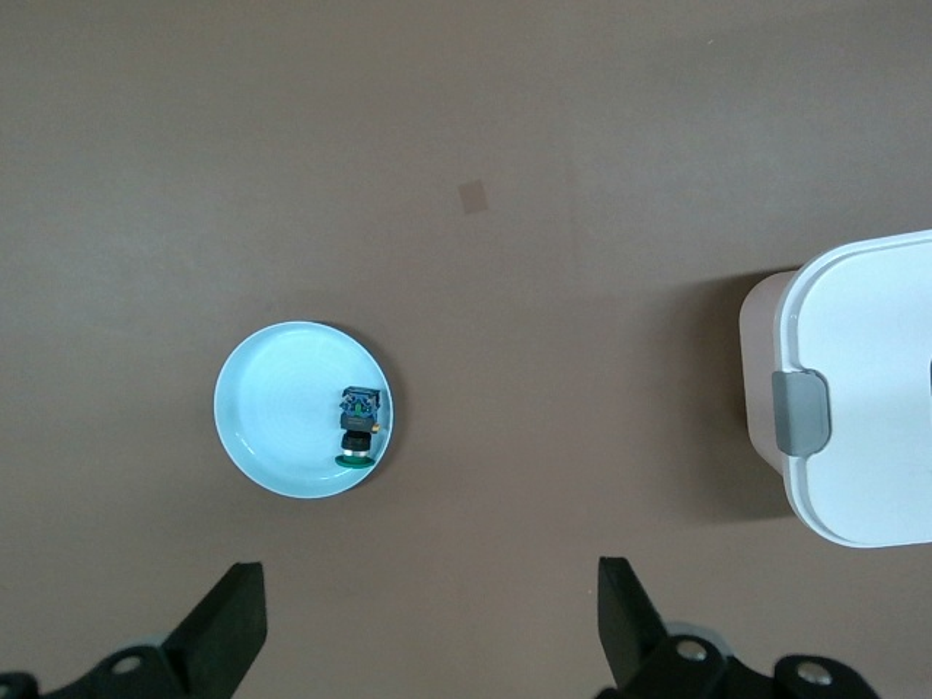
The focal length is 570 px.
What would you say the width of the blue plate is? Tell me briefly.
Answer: Something like 7.2 inches.
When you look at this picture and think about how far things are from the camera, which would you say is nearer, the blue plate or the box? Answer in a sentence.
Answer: The box is in front.
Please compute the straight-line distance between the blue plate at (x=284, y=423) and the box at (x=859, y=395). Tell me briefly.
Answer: About 20.3 inches.
